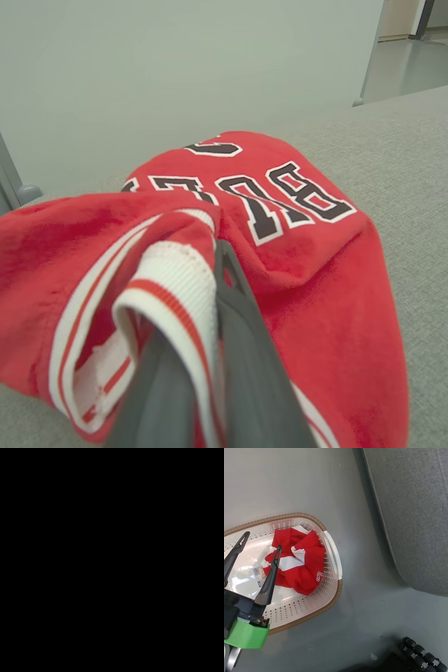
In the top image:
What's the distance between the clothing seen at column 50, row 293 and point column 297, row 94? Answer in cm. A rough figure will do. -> About 83 cm apart.
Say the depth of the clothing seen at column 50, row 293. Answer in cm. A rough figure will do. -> The clothing seen at column 50, row 293 sits about 10 cm away.
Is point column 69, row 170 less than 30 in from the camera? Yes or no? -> Yes
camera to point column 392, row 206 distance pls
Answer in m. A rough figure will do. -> Estimated at 0.26 m.
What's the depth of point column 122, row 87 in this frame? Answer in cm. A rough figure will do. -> Maybe 55 cm.
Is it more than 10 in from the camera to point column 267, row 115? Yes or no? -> Yes
